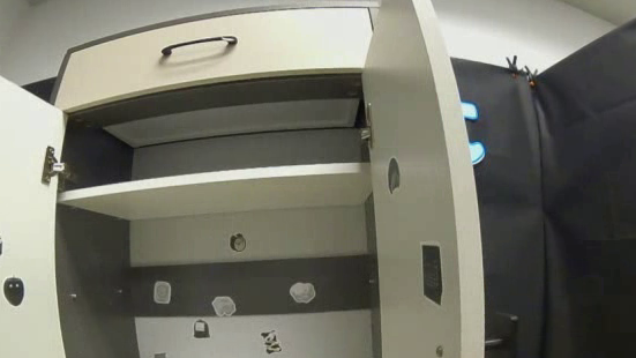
camera distance: the point at x=59, y=117 less than the point at x=299, y=119? Answer yes or no.
=> yes
Give the depth of the point at x=40, y=308 relative to the camera.
=> roughly 13.4 inches
From the camera, how far is the black handle seen at x=197, y=40?
=> roughly 17.4 inches
Tell me the distance from the viewpoint to the white shoe cabinet seen at x=233, y=192.
=> roughly 19.9 inches
What's the z-distance of the point at x=607, y=247 from the camera?
=> roughly 25.5 inches
